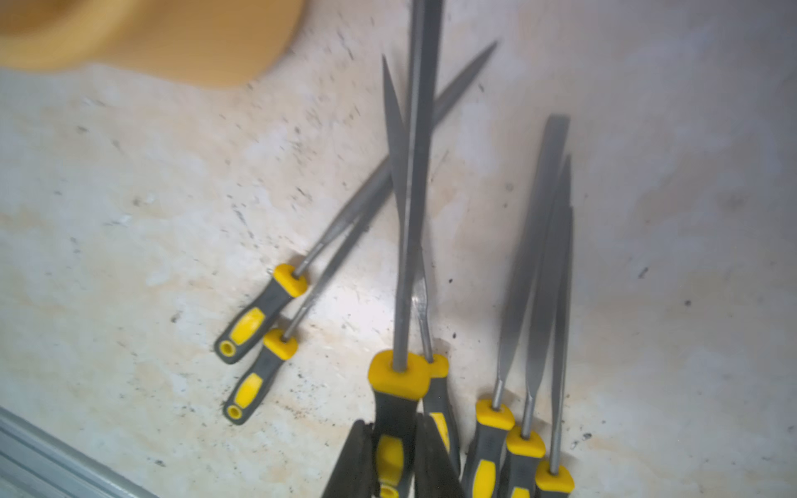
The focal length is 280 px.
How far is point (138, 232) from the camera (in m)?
0.146
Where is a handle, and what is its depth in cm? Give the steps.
Pixel: (255, 318)
Opposite edges: (249, 305), (271, 325)
Size in pixels = sqrt((271 - 249)^2 + (325 - 305)^2) = 30 px
Actual size: about 1.4 cm
Distance from the camera = focal length * actual size / size in pixels = 280 * 1.4 / 30 = 13.1 cm
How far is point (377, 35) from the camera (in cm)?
10.1
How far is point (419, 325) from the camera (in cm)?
13.0
